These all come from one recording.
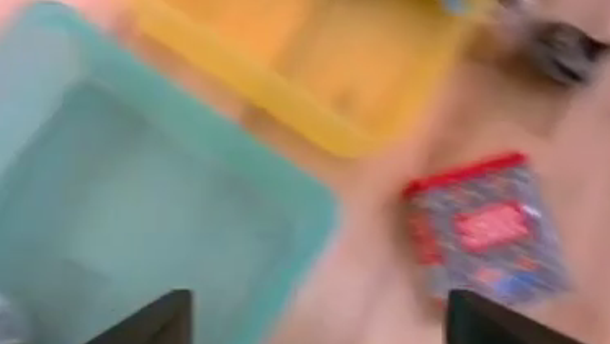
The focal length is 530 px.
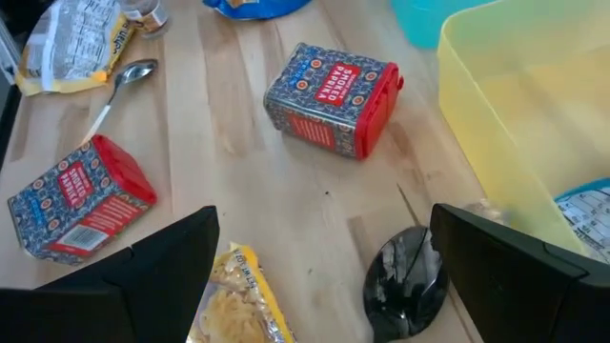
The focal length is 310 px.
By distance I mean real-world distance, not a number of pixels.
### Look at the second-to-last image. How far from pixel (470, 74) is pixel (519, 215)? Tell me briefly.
Straight line: 108mm.

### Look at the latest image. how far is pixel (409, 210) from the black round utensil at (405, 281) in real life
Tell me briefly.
About 55mm apart.

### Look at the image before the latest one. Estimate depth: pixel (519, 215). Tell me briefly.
Maybe 284mm.

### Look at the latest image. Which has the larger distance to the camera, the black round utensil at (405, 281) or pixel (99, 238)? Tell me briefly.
Pixel (99, 238) is the farther one.

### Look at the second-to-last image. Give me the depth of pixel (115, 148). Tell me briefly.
The depth is 307mm.

